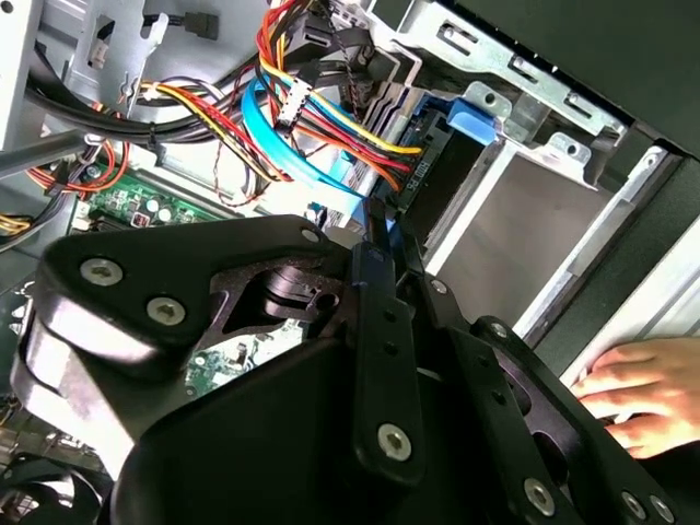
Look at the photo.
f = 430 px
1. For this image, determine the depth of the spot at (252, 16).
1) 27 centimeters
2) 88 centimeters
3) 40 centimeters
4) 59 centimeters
1)
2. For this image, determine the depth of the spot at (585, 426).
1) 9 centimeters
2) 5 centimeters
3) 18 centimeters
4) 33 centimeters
1)
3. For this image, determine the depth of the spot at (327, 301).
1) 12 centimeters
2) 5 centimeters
1)
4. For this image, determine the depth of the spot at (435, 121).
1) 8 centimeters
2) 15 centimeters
2)
